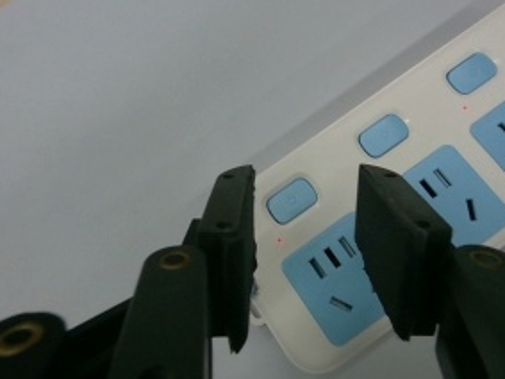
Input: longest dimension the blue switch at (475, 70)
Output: 1.8 cm
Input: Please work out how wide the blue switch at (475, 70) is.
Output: 1.1 cm
